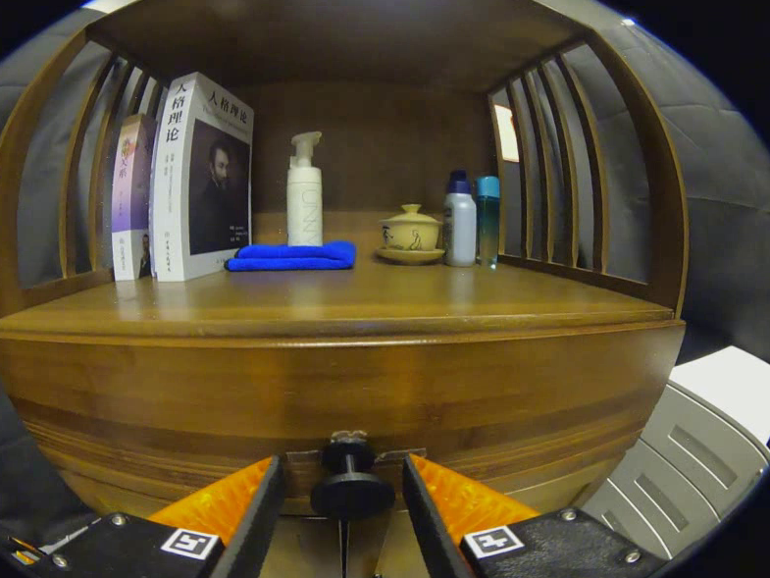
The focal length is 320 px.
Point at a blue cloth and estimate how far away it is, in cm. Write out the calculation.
Position in the image: (291, 255)
Opposite edges: (233, 258), (355, 254)
Size in the image = √((355 - 233)² + (258 - 254)²) = 122 px
True size ≈ 15.1 cm
Distance from the camera = focal length × true size / size in the image = 320 × 15.1 / 122 = 39.6 cm
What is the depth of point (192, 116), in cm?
25.2
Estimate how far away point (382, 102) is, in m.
0.46
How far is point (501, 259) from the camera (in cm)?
45.4
